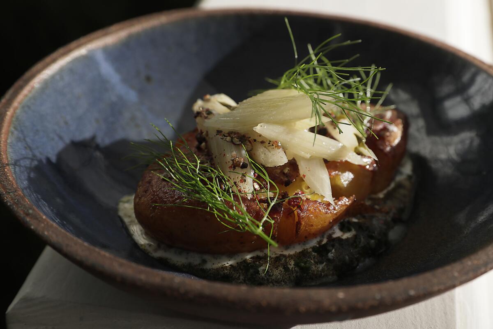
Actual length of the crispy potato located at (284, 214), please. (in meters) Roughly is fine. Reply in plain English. The true length of the crispy potato located at (284, 214), not its pixel size, is 0.10 meters.
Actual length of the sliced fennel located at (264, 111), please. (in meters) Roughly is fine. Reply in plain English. The true length of the sliced fennel located at (264, 111), not its pixel size, is 0.05 meters.
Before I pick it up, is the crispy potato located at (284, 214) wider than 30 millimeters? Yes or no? Yes
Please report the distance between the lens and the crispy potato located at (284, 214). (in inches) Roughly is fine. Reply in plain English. From the lens, the crispy potato located at (284, 214) is about 11 inches away.
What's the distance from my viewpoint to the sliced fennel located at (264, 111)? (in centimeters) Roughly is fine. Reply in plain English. The estimated depth of the sliced fennel located at (264, 111) from the camera is 28 centimeters.
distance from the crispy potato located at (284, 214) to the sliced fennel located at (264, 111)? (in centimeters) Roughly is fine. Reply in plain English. As the crow flies, the crispy potato located at (284, 214) to the sliced fennel located at (264, 111) is 4 centimeters.
